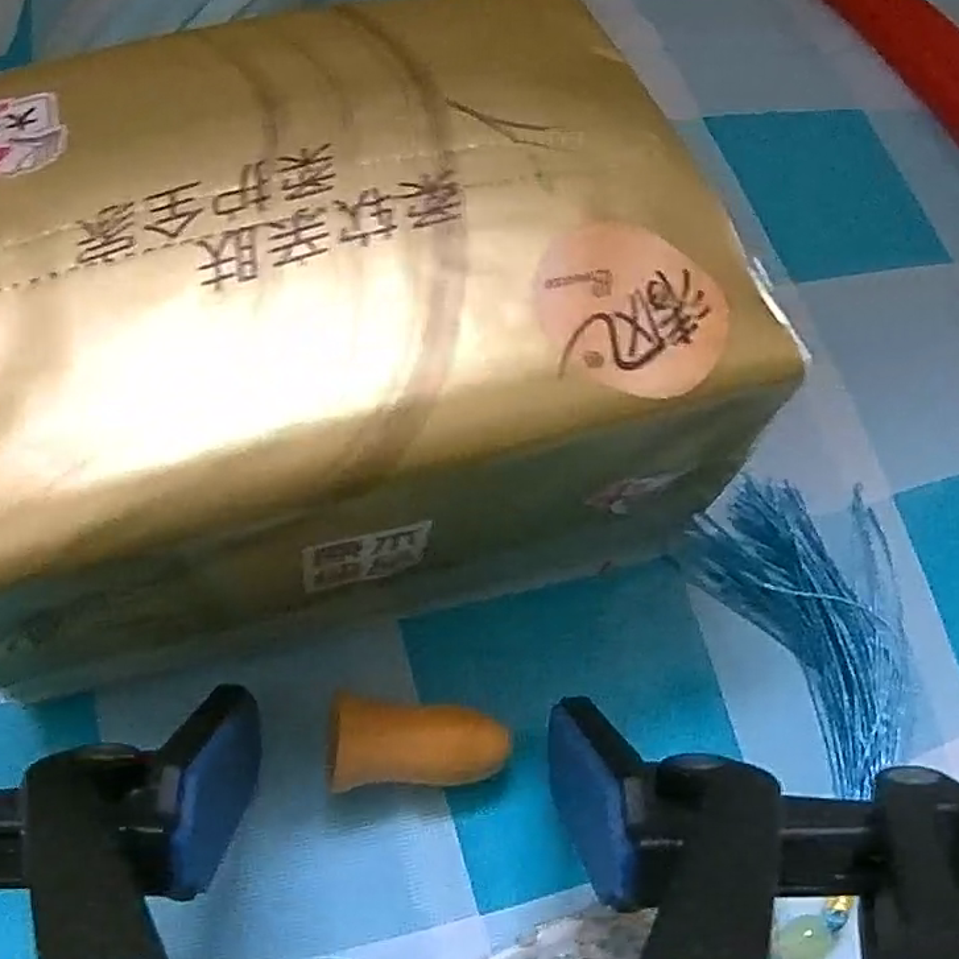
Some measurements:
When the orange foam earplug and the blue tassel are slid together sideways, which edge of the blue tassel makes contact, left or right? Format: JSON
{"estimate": "left"}
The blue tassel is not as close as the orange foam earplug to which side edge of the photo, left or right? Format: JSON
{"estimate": "left"}
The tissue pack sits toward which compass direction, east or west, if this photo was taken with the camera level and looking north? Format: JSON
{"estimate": "west"}
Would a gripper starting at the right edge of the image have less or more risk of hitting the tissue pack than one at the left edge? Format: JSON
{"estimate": "less"}
